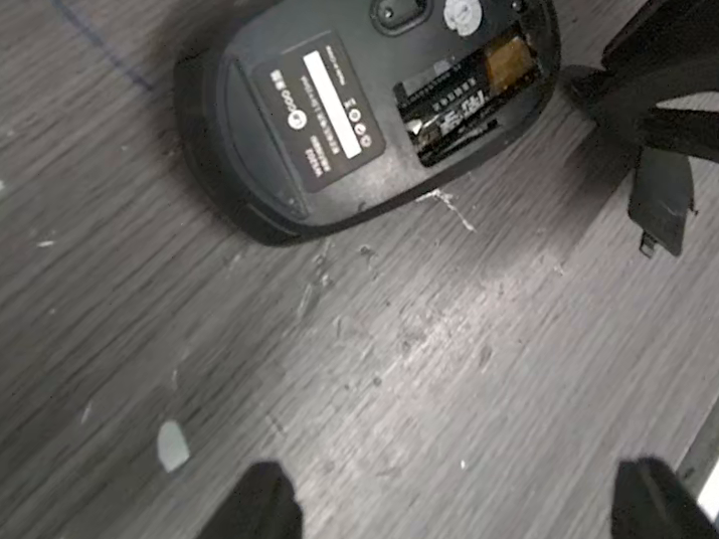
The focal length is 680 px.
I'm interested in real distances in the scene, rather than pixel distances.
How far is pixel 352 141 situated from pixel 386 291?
4.6 centimetres

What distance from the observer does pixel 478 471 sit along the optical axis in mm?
187

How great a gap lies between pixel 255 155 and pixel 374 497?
85mm

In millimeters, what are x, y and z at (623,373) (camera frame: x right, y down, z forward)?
(80, 28, 204)

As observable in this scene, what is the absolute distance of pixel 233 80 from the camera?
137 millimetres

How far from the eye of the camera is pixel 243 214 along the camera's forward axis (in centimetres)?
14.7

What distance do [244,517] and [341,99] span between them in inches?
3.18

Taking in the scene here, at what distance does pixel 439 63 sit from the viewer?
15.0 cm

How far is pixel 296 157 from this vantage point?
0.143 m

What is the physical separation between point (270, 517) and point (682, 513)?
0.051 meters

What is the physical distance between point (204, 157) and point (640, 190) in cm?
13.1

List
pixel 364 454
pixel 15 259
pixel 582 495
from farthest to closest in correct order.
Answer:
pixel 582 495
pixel 364 454
pixel 15 259

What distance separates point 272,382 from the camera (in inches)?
6.62

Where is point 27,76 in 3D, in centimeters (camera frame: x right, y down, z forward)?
(-7.0, -4.0, 14.9)

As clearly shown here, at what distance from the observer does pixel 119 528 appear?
0.520 ft

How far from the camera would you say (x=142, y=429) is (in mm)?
159

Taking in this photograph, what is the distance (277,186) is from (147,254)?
3.5 centimetres

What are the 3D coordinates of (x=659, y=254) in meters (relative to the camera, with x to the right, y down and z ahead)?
(0.096, -0.005, 0.208)

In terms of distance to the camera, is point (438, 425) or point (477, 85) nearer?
point (477, 85)

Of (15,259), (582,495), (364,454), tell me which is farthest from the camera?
(582,495)

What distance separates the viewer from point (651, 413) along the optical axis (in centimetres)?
20.7

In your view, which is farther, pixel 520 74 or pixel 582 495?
pixel 582 495
